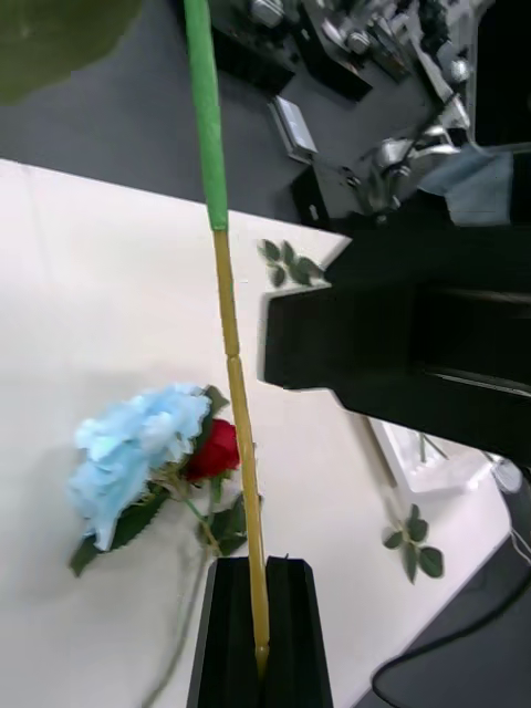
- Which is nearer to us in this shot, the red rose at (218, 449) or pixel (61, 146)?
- The red rose at (218, 449)
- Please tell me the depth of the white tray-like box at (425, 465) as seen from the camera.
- 803 mm
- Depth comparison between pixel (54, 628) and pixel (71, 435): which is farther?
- Pixel (71, 435)
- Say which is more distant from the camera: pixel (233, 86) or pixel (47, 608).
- Pixel (233, 86)
